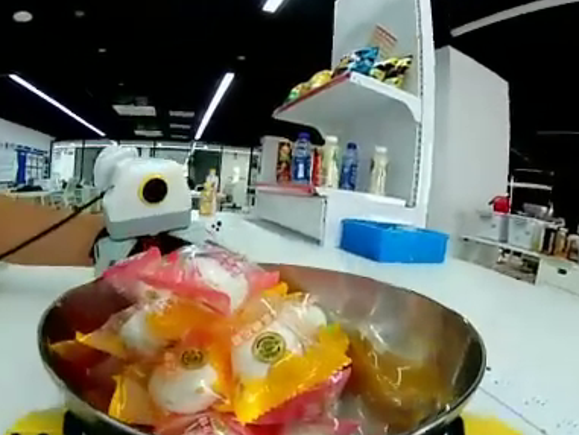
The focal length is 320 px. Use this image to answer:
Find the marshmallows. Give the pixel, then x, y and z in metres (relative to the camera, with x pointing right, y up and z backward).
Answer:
(225, 352), at (-0.027, -0.057, -0.126)

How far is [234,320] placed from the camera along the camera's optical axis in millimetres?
135

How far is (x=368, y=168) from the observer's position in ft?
3.998

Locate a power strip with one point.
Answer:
(575,431)

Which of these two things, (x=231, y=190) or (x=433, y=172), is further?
(x=231, y=190)

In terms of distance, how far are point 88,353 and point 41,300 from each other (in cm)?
29.4

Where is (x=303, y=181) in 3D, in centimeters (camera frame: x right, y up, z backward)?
(5.2, 13.4, -119.8)

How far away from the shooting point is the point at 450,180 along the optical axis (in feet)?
8.468

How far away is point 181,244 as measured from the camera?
27.4 centimetres

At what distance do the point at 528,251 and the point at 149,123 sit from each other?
6357 millimetres

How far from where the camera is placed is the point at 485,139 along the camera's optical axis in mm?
2700

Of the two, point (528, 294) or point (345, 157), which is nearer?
point (528, 294)

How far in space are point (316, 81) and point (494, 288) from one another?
3.288ft

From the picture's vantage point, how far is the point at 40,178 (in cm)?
486.7

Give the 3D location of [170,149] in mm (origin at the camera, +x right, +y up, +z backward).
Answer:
(-2241, 1351, -5788)

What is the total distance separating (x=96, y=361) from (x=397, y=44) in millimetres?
1358

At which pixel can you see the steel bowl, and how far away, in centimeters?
[379,330], 18.4 centimeters

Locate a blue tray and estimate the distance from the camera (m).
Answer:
(392, 242), 0.772 m

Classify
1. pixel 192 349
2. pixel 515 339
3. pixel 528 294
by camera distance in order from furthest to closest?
pixel 528 294
pixel 515 339
pixel 192 349

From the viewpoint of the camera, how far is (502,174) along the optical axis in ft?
9.250

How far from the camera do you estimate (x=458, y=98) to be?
255.1cm
